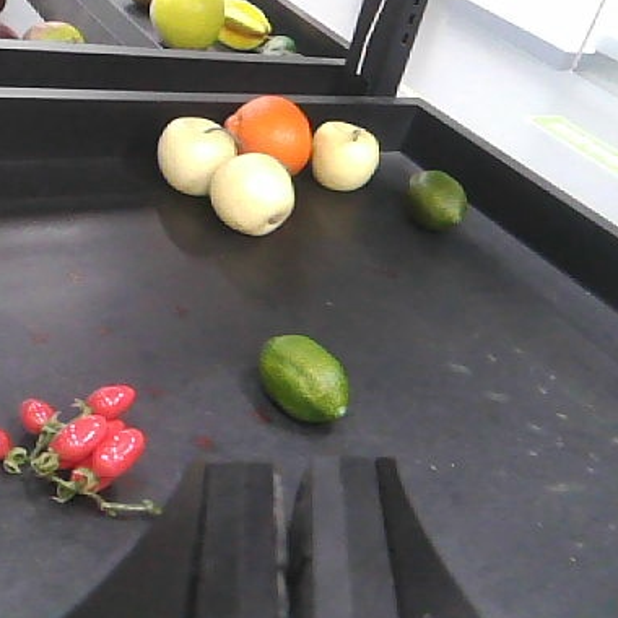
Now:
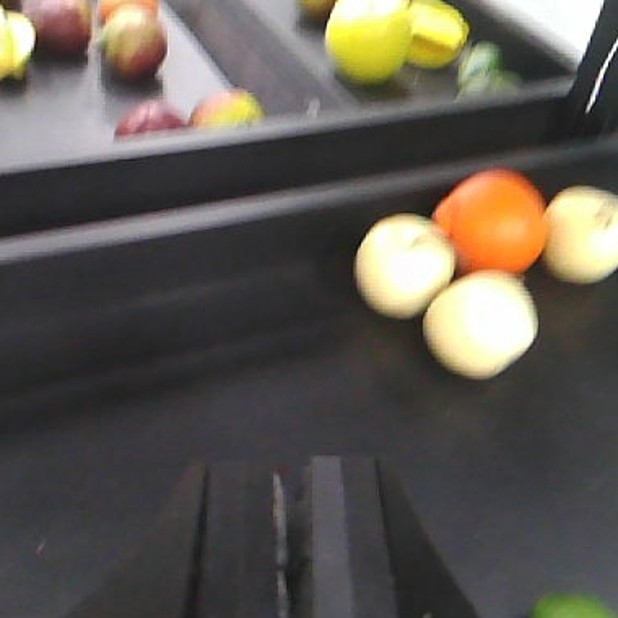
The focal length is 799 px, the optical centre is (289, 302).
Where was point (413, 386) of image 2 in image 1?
[197, 236]
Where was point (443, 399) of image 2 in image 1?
[220, 246]
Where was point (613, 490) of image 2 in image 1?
[343, 306]
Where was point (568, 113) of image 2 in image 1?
[343, 81]
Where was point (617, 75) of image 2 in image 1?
[374, 53]
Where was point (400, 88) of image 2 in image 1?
hidden
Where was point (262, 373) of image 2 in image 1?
[71, 216]
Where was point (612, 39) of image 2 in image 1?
[369, 24]
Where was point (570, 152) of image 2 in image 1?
[337, 99]
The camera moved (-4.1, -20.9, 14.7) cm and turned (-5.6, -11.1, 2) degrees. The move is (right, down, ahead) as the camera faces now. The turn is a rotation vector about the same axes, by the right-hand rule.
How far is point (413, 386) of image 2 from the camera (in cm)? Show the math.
In image 1: (197, 236)
Lens distortion: small
Without the rotation = (197, 236) rotated by (5.6, 11.1, -2) degrees = (349, 157)
Disparity in y = 157 - 386 = -229 px
Pixels from centre = 157 - 302 = -145 px
Depth = (focal length · move down - pixels from centre · move ahead) / disparity = (799 · (-20.9) - (-145) · 14.7) / (-229) = (-16699.1 - (-2131.5)) / (-229) = -14567.6 / (-229) = 63.6 cm
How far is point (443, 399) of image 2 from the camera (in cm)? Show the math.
In image 1: (220, 246)
Lens distortion: small
Without the rotation = (220, 246) rotated by (5.6, 11.1, -2) degrees = (372, 166)
Disparity in y = 166 - 399 = -233 px
Pixels from centre = 166 - 302 = -136 px
Depth = (focal length · move down - pixels from centre · move ahead) / disparity = (799 · (-20.9) - (-136) · 14.7) / (-233) = (-16699.1 - (-1999.2)) / (-233) = -14699.9 / (-233) = 63.1 cm
